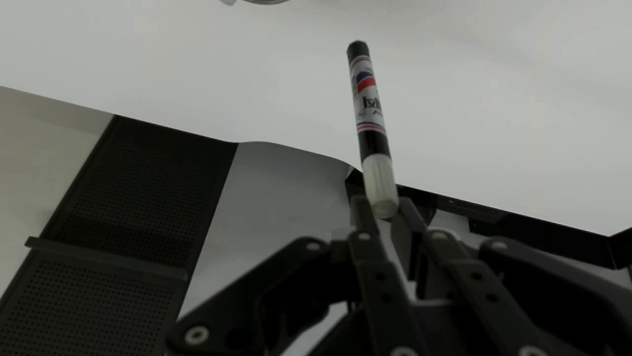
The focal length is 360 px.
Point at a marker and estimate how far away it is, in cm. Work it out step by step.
Pixel: (370, 109)
Edge pixels: (357, 132), (385, 128)
Size in the image = √((385 - 357)² + (132 - 128)²) = 28 px
Actual size ≈ 1.4 cm
Depth = focal length × actual size / size in the image = 360 × 1.4 / 28 = 18.0 cm
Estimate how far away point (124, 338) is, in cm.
70.7
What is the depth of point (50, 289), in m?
0.715
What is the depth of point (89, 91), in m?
0.561
